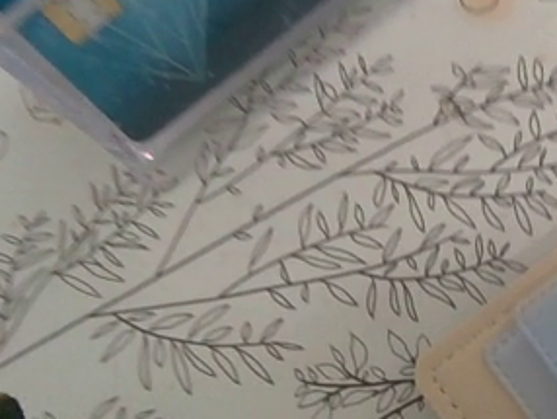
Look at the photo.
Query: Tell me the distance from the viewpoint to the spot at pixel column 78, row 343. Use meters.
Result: 0.16
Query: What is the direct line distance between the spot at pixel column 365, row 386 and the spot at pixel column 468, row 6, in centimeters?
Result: 8
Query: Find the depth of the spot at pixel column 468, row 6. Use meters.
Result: 0.15
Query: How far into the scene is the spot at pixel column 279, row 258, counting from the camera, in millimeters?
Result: 152
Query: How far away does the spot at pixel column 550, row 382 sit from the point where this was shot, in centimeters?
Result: 13
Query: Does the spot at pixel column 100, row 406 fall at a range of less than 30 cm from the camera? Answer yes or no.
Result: yes
